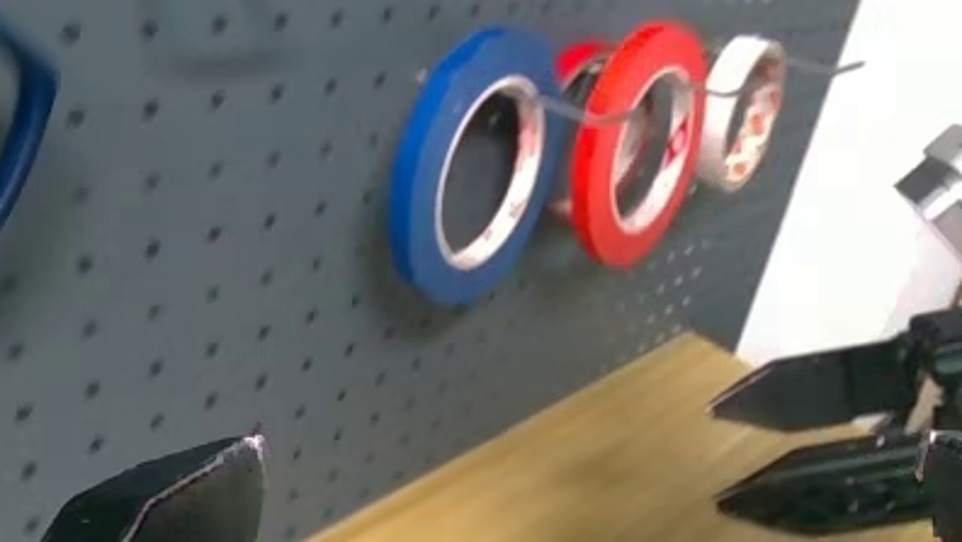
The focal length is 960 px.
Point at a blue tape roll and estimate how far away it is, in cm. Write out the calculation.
Pixel: (511, 64)
Edge pixels: (423, 292), (530, 34)
Size in the image = √((530 - 423)² + (292 - 34)²) = 279 px
True size ≈ 11.1 cm
Distance = focal length × true size / size in the image = 960 × 11.1 / 279 = 38.2 cm
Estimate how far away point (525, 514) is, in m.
0.519
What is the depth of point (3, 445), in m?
0.303
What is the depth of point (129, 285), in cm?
31.3
